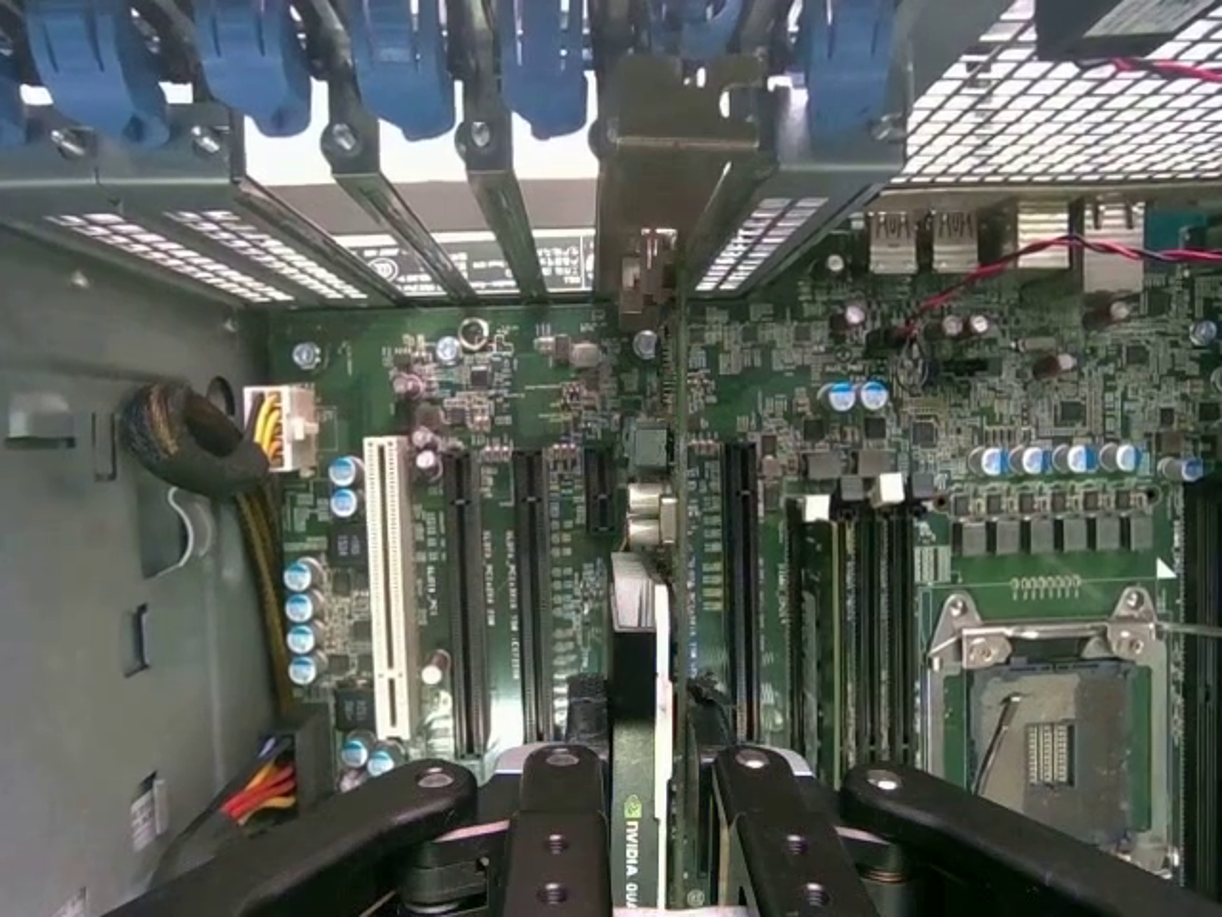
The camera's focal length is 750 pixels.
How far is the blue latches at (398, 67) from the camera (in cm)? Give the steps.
Physical span ≈ 1.2 cm
Edges: (358, 75), (445, 59)
Span in pixels = √((445 - 358)² + (75 - 59)²) = 88 px
Distance from the camera = focal length · physical span / span in pixels = 750 · 1.2 / 88 = 10.2 cm
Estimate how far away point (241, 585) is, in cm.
21.1
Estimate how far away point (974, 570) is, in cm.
22.8
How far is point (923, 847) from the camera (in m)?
0.089
